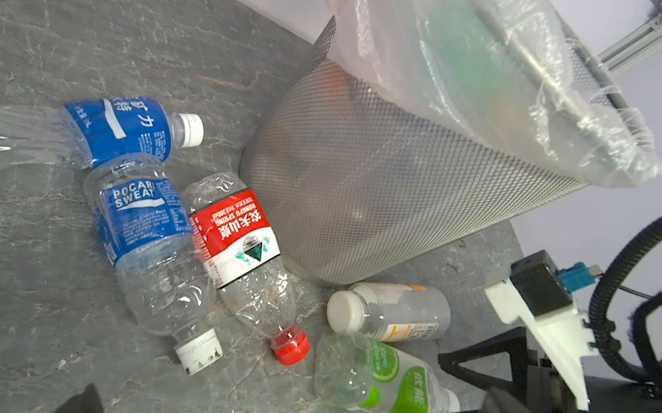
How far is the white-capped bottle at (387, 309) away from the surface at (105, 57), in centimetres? around 38.5 centimetres
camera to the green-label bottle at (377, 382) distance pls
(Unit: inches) around 13.6 inches
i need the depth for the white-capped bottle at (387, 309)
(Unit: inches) around 15.9 inches
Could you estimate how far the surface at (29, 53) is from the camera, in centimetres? around 31.7 centimetres
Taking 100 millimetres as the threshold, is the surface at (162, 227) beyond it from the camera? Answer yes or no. yes
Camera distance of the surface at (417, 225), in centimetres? around 31.8 centimetres
